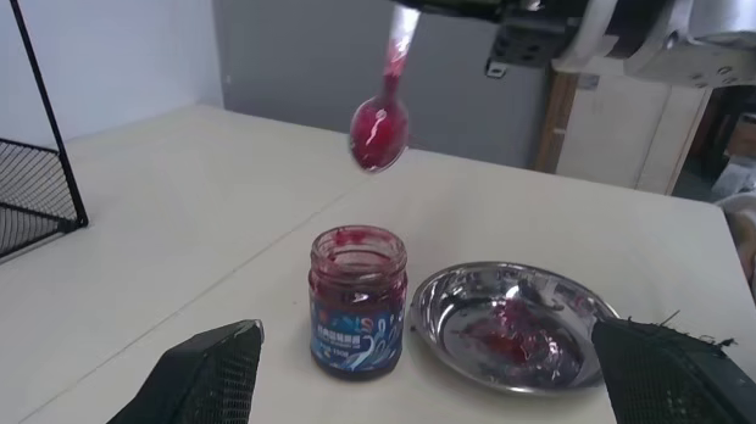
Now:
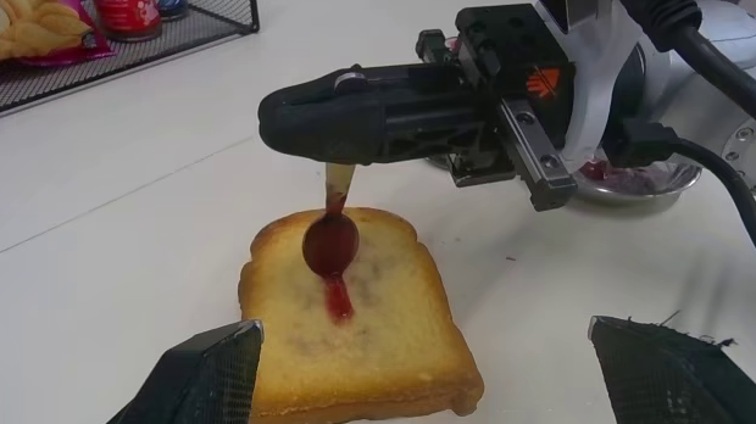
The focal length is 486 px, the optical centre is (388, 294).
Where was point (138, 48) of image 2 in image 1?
out of view
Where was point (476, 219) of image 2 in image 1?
out of view
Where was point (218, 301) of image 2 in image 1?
out of view
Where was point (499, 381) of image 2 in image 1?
out of view
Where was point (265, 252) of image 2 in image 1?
out of view
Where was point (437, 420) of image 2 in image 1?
out of view
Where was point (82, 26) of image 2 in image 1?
out of view
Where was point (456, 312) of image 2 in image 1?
out of view
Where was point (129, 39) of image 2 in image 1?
out of view
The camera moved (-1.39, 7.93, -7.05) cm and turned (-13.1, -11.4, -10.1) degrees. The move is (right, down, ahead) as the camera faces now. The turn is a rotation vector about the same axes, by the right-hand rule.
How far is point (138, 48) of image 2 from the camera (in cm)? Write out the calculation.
Same point in image 1: out of view, so can't triangulate
Depth ≈ 46.4 cm
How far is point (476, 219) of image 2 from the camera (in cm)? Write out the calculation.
Same point in image 1: out of view, so can't triangulate
Depth ≈ 31.8 cm
